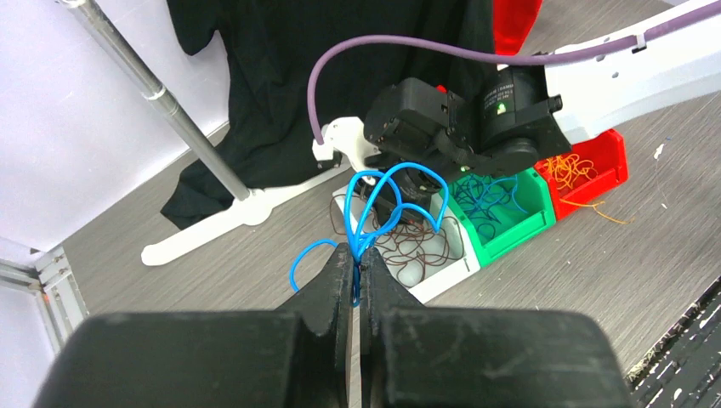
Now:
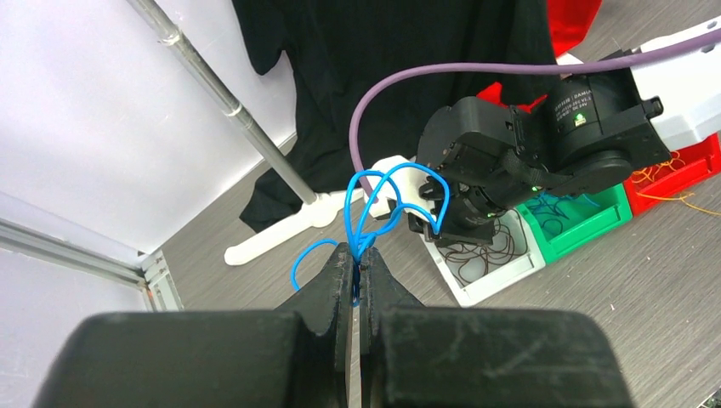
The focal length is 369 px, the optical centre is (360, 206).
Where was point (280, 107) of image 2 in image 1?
[210, 93]
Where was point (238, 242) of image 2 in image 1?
[158, 240]
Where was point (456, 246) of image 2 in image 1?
[394, 249]
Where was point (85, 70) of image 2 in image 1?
out of view
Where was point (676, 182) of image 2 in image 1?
[591, 190]
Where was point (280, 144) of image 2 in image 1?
[209, 134]
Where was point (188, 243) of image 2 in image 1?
[97, 240]
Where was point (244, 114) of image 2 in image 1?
[168, 98]
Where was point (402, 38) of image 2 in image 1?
[348, 31]
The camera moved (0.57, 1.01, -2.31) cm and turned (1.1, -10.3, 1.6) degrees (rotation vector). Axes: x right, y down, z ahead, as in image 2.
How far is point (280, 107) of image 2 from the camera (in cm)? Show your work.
Same point in image 1: (210, 93)
Lens distortion: small
Without the rotation = (210, 93) rotated by (-1.1, 10.3, -1.6) degrees = (281, 110)
Disparity in y = 110 - 107 = 3 px, too small to triangulate
Depth ≈ 70.6 cm
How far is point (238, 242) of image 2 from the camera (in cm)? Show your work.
Same point in image 1: (158, 240)
Lens distortion: small
Without the rotation = (158, 240) rotated by (-1.1, 10.3, -1.6) degrees = (238, 249)
Disparity in y = 249 - 242 = 7 px, too small to triangulate
Depth ≈ 67.9 cm
